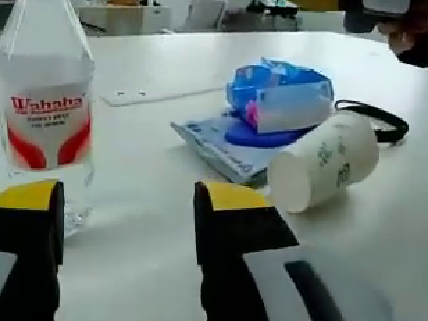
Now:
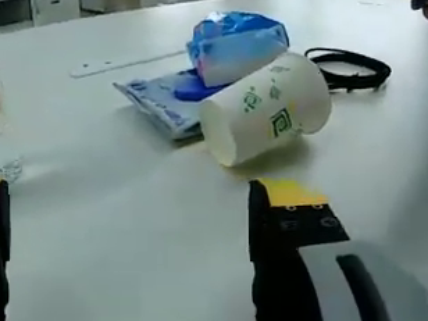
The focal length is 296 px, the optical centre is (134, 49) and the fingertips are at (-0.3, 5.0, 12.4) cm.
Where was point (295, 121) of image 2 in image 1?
[351, 174]
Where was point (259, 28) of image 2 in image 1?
[310, 82]
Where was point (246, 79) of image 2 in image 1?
[315, 134]
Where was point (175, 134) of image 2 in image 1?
[244, 180]
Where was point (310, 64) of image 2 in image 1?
[363, 122]
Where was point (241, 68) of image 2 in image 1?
[293, 119]
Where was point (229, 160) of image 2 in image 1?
[300, 208]
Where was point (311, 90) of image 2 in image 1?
[367, 147]
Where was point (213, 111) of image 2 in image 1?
[288, 163]
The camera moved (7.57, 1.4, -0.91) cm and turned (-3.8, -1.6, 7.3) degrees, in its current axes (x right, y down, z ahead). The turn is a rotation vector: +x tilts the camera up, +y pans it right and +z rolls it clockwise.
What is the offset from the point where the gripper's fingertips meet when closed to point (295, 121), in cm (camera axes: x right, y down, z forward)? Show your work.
In image 1: (351, 174)
Lens distortion: too large to triangulate
Depth ≈ 17.9 cm
Right of the camera ≈ 11.1 cm
Down from the camera ≈ 5.0 cm
From the fingertips = (right, down, depth) − fingertips = (11.1, 5.0, 17.9) − (-0.3, 5.0, 12.4) = (11.4, 0.0, 5.5) cm
Between the fingers? no
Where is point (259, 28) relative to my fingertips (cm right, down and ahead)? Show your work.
In image 1: (310, 82)
Lens distortion: too large to triangulate
Depth ≈ 29.3 cm
Right of the camera ≈ 13.1 cm
Down from the camera ≈ -2.2 cm
From the fingertips = (right, down, depth) − fingertips = (13.1, -2.2, 29.3) − (-0.3, 5.0, 12.4) = (13.4, -7.2, 16.9) cm
Between the fingers? no
